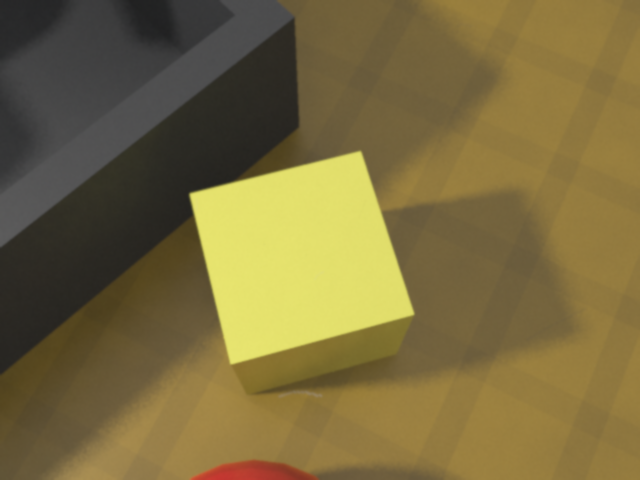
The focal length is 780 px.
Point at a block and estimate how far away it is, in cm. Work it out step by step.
Location: (302, 272)
Edge pixels: (214, 295), (392, 250)
Size in pixels = sqrt((392 - 214)**2 + (295 - 250)**2) = 184 px
Physical size ~ 5.7 cm
Distance from the camera = focal length * physical size / size in pixels = 780 * 5.7 / 184 = 24.2 cm
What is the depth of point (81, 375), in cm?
29.1
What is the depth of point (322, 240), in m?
0.25
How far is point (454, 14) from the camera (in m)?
0.35
